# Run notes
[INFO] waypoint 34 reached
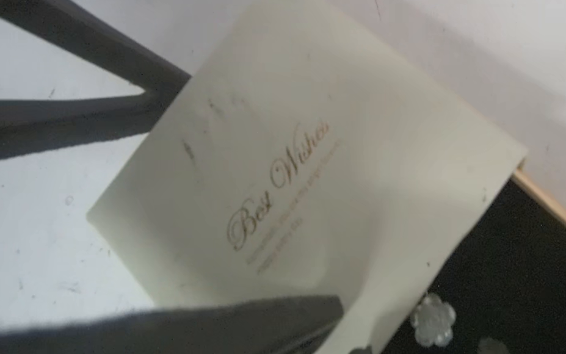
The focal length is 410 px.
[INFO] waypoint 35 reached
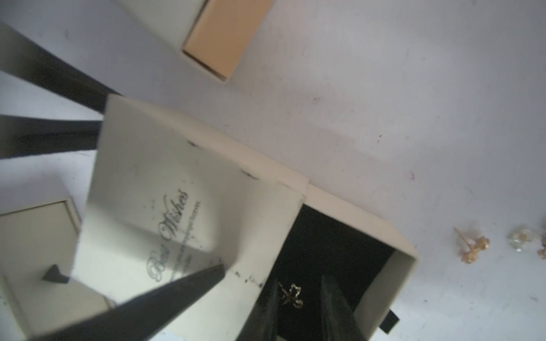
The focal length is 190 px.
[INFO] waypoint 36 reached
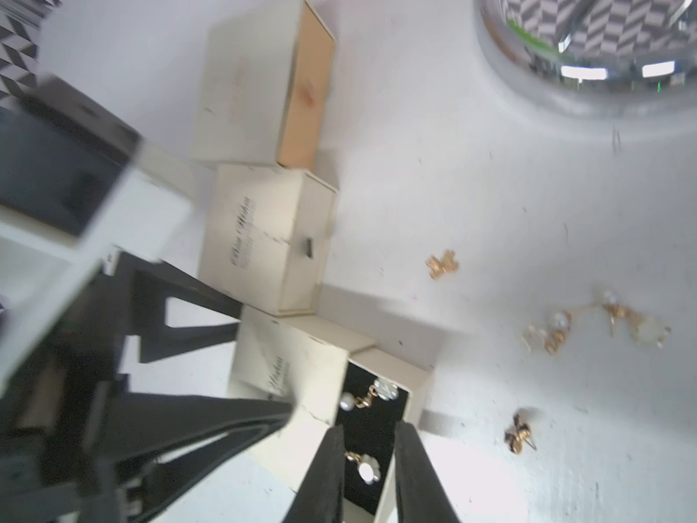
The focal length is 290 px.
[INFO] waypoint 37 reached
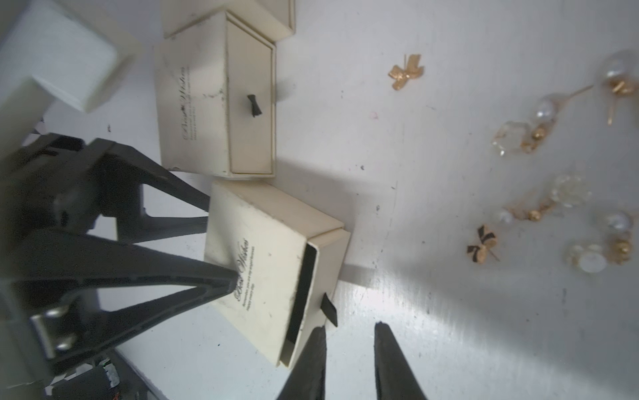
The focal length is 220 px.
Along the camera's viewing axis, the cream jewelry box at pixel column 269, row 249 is 4.6 inches out.
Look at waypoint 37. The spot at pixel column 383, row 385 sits 2.6 inches from the camera.
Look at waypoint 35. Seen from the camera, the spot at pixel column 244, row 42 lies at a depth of 3.6 inches.
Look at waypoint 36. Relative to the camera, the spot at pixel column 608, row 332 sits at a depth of 4.9 inches.
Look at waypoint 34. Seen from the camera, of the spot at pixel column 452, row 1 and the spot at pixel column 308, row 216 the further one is the spot at pixel column 452, row 1.
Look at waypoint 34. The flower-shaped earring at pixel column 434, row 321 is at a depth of 4.7 inches.
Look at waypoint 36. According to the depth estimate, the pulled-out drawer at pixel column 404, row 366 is 6.0 inches from the camera.
